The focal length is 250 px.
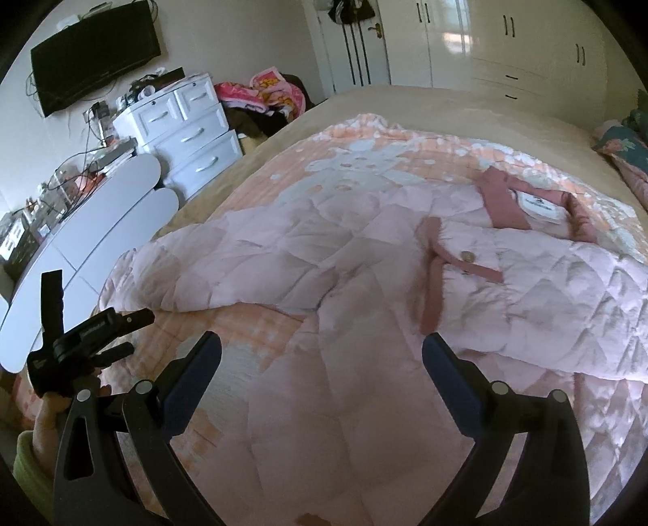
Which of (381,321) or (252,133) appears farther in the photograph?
(252,133)

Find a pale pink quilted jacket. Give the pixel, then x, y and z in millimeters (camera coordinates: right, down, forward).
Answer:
[365,251], at (46, -16, 265)

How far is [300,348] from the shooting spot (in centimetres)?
21.1

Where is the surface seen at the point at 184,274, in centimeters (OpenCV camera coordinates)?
(-17.6, 1.1, 28.5)

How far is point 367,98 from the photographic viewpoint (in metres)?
0.940

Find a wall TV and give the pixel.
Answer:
(97,53)

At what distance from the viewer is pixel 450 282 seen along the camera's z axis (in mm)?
199

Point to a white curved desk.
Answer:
[101, 227]

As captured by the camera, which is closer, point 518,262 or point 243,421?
point 243,421

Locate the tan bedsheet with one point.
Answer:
(405, 101)

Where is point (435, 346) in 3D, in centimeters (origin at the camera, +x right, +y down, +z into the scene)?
(4.7, 3.4, 9.2)

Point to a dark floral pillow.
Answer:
(624, 150)

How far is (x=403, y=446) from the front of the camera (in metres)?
0.140

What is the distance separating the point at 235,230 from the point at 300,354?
0.685ft

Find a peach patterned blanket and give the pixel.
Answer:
(357, 150)

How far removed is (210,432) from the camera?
18.6 cm

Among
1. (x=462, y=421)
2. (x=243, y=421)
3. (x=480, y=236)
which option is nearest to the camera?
(x=462, y=421)

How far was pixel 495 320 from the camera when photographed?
0.545 feet

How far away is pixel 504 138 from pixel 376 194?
0.572m

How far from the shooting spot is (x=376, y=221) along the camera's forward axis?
0.971 feet

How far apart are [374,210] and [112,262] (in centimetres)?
109.7

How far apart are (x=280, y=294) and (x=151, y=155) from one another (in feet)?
3.561

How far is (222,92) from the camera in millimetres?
1188
